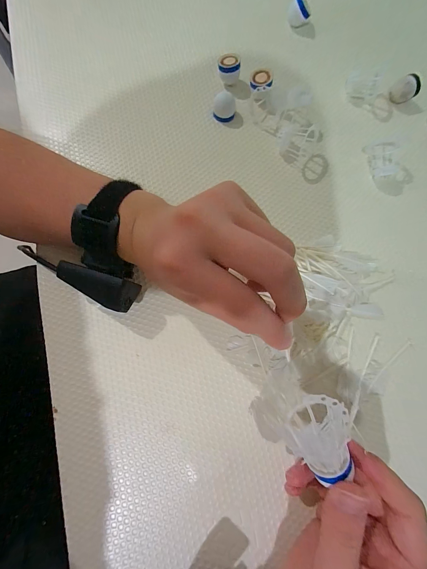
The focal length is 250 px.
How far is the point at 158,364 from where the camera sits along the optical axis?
0.238 metres

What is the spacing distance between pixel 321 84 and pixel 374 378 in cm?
36.1

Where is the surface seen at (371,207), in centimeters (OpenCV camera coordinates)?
(18.3, -8.8, 28.1)

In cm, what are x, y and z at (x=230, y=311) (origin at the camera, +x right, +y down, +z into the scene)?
(0.9, 1.4, 12.8)

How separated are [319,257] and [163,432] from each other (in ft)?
0.756

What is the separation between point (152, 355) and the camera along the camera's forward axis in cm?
24.0

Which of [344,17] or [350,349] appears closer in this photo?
[350,349]

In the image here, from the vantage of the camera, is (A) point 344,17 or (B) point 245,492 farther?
(A) point 344,17

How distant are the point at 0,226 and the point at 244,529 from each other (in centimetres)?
35.8

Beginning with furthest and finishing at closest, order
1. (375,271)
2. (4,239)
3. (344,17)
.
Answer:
(4,239) → (344,17) → (375,271)

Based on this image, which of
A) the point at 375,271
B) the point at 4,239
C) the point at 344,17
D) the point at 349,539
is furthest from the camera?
the point at 4,239

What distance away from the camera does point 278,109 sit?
29.8cm

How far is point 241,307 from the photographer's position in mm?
127

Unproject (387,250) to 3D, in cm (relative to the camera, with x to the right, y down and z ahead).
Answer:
(19.1, -3.7, 26.7)

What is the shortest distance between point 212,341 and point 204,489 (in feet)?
0.411

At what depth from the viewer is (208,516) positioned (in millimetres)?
208

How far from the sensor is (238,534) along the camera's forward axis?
20.7 centimetres

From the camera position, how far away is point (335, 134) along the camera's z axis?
11.87 inches

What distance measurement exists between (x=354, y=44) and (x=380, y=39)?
3.1 cm

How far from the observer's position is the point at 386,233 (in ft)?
0.893

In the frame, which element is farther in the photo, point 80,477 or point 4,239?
point 4,239

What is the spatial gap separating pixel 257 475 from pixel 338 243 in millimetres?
241

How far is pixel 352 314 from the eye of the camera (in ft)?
0.812
